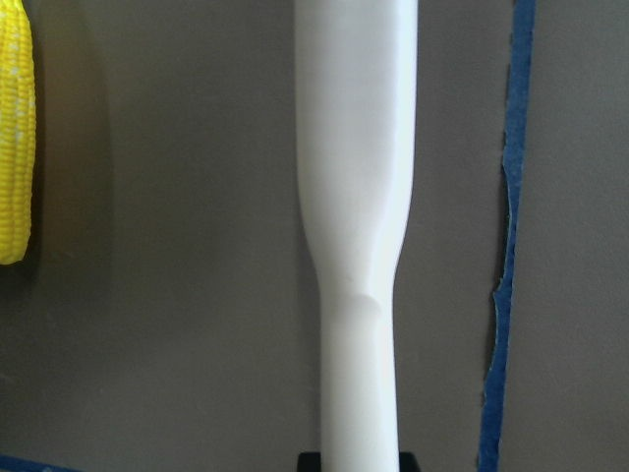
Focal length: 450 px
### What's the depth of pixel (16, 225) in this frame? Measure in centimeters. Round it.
26 cm from the camera.

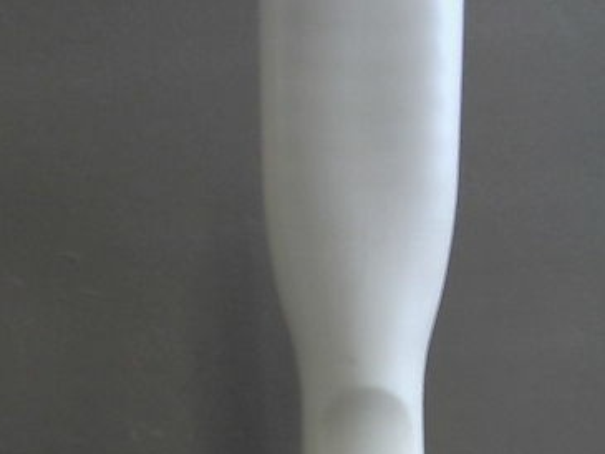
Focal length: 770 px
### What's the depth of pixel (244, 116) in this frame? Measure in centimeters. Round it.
38 cm from the camera.

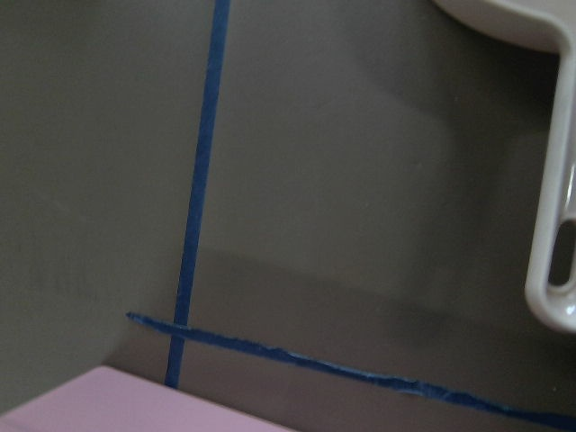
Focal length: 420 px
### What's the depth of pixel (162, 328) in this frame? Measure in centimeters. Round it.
29 cm from the camera.

